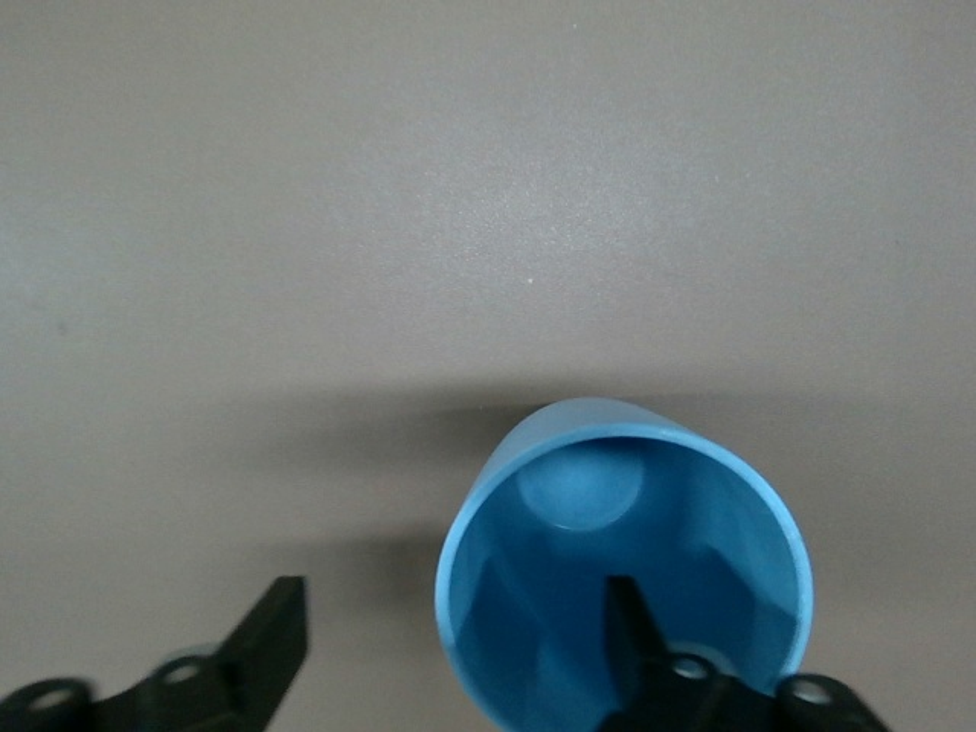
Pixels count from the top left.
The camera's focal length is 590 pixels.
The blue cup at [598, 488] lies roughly 0.084 m from the fingertips.
